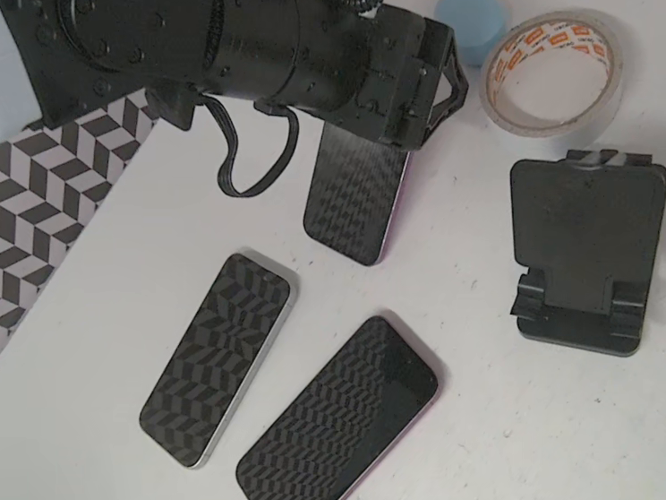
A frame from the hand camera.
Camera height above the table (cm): 37
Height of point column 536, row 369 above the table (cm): 0
